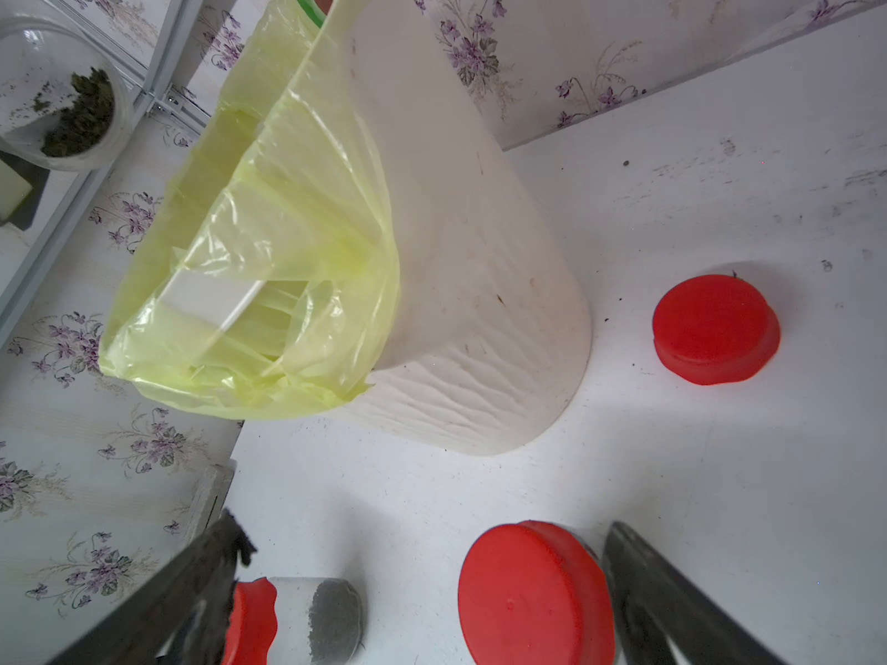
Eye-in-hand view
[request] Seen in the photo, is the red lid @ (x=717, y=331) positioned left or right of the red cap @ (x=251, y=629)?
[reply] right
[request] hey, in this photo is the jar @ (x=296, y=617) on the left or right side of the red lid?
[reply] left
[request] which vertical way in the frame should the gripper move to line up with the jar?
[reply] down
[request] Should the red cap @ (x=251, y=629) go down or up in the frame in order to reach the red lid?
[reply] up
